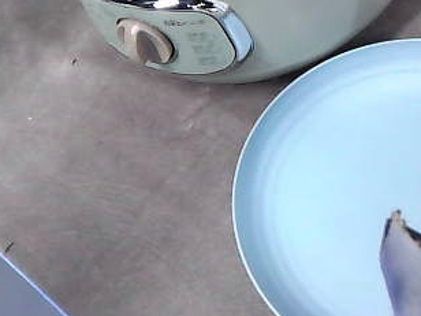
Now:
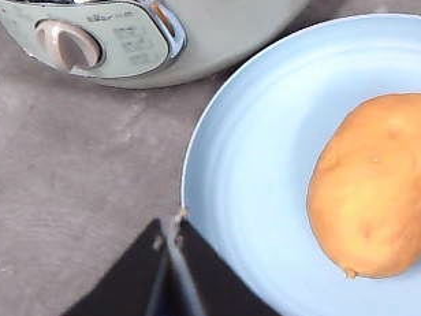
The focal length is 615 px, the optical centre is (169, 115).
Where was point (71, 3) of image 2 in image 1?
[150, 7]
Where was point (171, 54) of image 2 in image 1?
[237, 58]
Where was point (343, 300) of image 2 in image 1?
[371, 303]
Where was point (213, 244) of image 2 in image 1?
[258, 236]
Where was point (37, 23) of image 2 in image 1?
[119, 21]
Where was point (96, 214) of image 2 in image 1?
[154, 194]
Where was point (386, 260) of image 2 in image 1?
hidden
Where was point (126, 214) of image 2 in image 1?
[181, 197]
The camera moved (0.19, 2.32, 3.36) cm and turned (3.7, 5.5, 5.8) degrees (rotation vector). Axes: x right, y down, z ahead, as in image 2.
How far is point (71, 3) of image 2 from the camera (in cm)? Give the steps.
In image 1: (150, 7)
Lens distortion: small
With the camera's turn undone = (150, 7) rotated by (-3.7, -5.5, -5.8) degrees = (82, 52)
Disparity in y = 52 - 3 = 49 px
Pixels from centre = 52 - 115 = -63 px
Depth = (focal length * move down - pixels from centre * move ahead) / disparity = (615 * 2.32 - (-63) * 3.36) / 49 = (1426.8 - (-211.68)) / 49 = 1638.48 / 49 = 33.4 cm
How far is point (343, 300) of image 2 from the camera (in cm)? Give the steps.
In image 1: (371, 303)
Lens distortion: small
With the camera's turn undone = (371, 303) rotated by (-3.7, -5.5, -5.8) degrees = (331, 323)
Disparity in y = 323 - 300 = 23 px
Pixels from centre = 323 - 115 = 208 px
Depth = (focal length * move down - pixels from centre * move ahead) / disparity = (615 * 2.32 - 208 * 3.36) / 23 = (1426.8 - 698.88) / 23 = 727.92 / 23 = 31.6 cm
